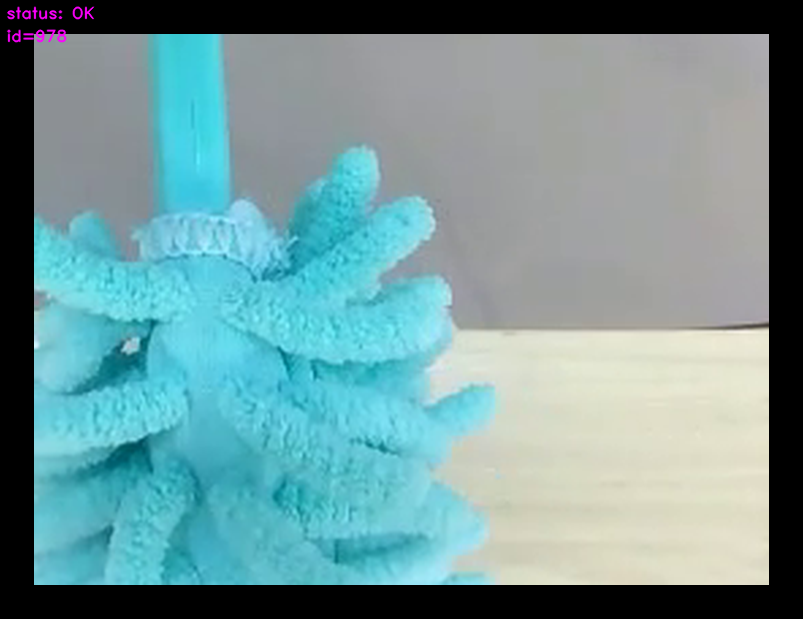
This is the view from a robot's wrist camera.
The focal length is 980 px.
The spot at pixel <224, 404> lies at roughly 4.5 in from the camera.
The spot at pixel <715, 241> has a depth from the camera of 23.9 in.
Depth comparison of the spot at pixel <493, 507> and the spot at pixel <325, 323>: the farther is the spot at pixel <493, 507>.
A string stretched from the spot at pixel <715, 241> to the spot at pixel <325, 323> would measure 21.1 in.
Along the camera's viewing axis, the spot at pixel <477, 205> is 22.8 in out.
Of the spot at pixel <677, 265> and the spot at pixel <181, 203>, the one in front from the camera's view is the spot at pixel <181, 203>.
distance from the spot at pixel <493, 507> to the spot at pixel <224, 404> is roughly 4.7 in
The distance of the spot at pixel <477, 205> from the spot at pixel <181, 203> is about 18.5 in.
